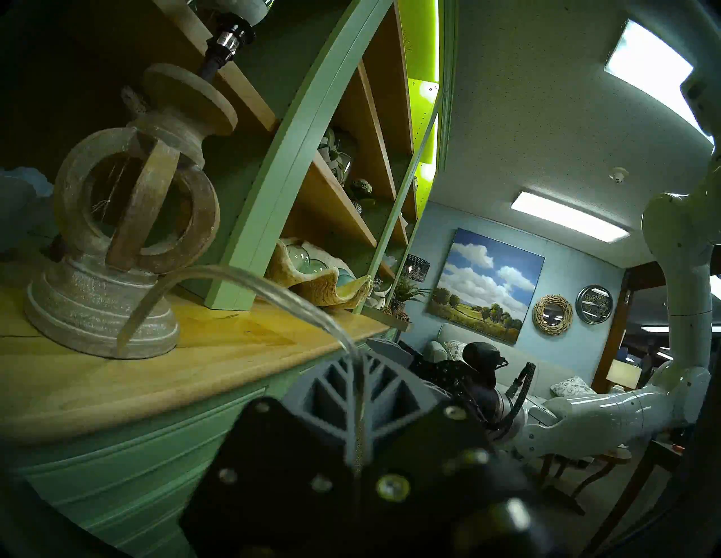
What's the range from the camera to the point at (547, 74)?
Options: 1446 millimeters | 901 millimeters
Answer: 1446 millimeters
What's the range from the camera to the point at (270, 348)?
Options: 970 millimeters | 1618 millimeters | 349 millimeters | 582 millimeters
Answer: 349 millimeters
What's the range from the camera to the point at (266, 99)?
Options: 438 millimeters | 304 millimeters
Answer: 438 millimeters
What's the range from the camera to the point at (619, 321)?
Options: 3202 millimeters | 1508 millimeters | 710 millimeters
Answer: 3202 millimeters
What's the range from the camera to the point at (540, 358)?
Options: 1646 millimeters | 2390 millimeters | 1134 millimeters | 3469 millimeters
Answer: 3469 millimeters
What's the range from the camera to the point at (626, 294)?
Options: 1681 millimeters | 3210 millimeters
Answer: 3210 millimeters
